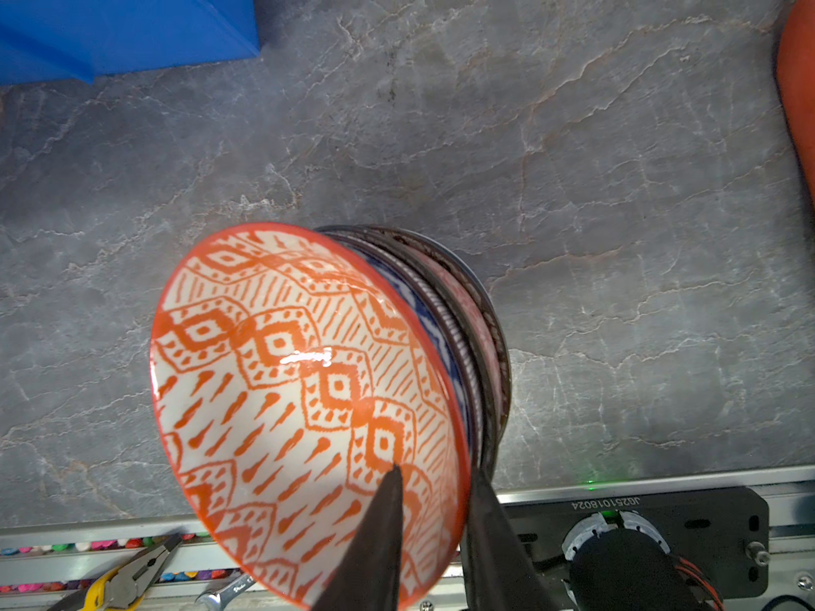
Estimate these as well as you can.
<question>Tell me the sideways offset of the blue plastic bin at (86, 49) relative to the end effector.
(A) 17.4 centimeters to the left
(B) 17.4 centimeters to the right</question>
<answer>(A)</answer>
<question>Tell me which way, left or right, the TCP should go for the orange patterned bowl at (303, 395).
(A) right
(B) left</question>
<answer>(B)</answer>
<question>What's the forward offset of the blue plastic bin at (86, 49) from the fingertips along the tool axis?
(A) 14.8 centimeters
(B) 34.4 centimeters
(C) 22.6 centimeters</question>
<answer>(A)</answer>
<question>How far should the fingers shift up or down, in the wrist frame, to be in line with the blue plastic bin at (86, 49)?
(A) 11.3 centimeters down
(B) 11.3 centimeters up</question>
<answer>(B)</answer>
<question>How far must the jaws travel forward to reach the level of the orange patterned bowl at (303, 395)?
(A) 5.5 centimeters
(B) 2.7 centimeters</question>
<answer>(A)</answer>
